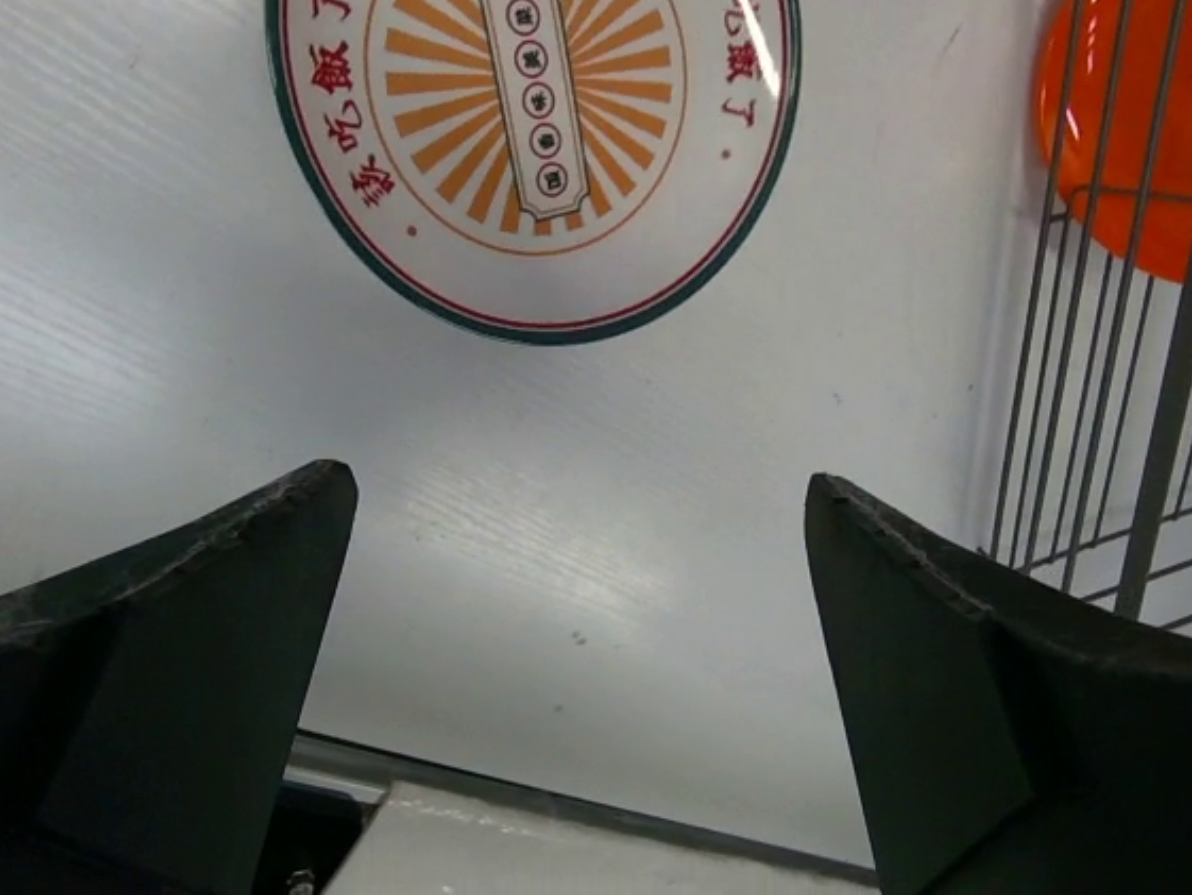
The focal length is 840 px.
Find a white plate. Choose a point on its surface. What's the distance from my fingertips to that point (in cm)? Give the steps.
Where the fingertips would meet: at (573, 486), depth ≈ 14.9 cm
White plate: at (538, 75), depth ≈ 26.8 cm
Ahead = object depth − fingertip depth = 26.8 − 14.9 = 11.9 cm
Right of the fingertips ≈ -1.6 cm
Down from the fingertips ≈ -11.9 cm
Straight-line distance = √(ahead² + right² + down²) = √(11.9² + (-1.6)² + (-11.9)²) = 16.9 cm
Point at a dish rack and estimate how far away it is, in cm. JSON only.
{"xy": [1101, 458], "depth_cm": 45.8}
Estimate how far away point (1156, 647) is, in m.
0.07
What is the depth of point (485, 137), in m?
0.27
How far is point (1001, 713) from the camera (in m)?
0.07
